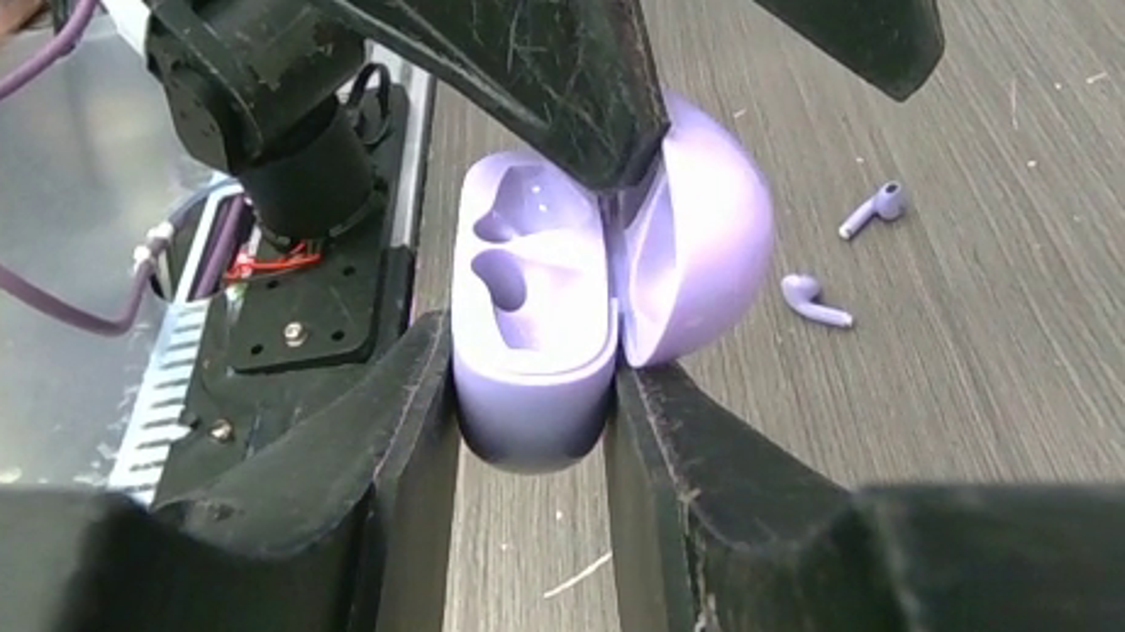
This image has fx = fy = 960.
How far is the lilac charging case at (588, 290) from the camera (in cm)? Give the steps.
Real size ≈ 4.1 cm
Opposite edges: (454, 334), (772, 231)
Size in the image = √((772 − 454)² + (334 − 231)²) = 334 px
Depth = focal length × real size / size in the image = 960 × 4.1 / 334 = 11.8 cm
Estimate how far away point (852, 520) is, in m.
0.036
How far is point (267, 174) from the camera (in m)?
0.440
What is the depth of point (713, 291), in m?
0.113
